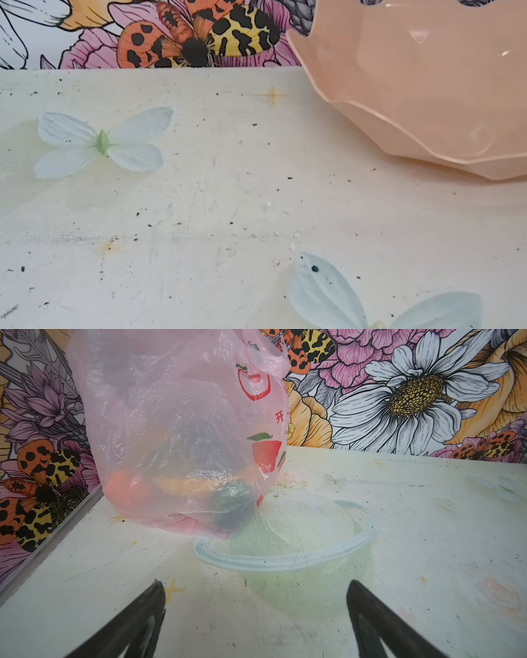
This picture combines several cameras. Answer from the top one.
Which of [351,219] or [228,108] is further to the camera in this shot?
[228,108]

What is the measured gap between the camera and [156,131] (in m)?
0.349

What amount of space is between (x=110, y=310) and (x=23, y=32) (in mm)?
299

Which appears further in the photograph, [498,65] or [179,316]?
[498,65]

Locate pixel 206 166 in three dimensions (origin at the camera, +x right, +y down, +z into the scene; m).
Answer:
(-0.041, 0.004, 0.315)

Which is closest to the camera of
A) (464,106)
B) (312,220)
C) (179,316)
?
(179,316)

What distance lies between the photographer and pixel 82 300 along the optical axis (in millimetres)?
227

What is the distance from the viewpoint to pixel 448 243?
261 millimetres

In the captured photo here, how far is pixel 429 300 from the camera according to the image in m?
0.227

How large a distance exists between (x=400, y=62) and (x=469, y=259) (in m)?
0.196

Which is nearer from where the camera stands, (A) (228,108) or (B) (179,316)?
(B) (179,316)

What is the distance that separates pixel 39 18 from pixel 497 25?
1.312 feet

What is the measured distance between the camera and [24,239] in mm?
261

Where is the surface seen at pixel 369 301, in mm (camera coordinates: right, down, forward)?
(58, 70, 226)

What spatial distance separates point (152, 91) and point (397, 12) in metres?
0.225

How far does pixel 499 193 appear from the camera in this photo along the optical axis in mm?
297

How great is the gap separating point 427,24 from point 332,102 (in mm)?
184

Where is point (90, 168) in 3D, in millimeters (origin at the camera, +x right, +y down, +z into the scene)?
(-122, 5, 314)

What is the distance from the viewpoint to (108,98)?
0.386 meters

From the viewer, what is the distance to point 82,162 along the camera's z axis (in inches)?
12.56

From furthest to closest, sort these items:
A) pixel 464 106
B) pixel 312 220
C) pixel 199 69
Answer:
pixel 199 69, pixel 464 106, pixel 312 220

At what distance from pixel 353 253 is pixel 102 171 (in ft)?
0.593

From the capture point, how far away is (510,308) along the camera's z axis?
22.4cm
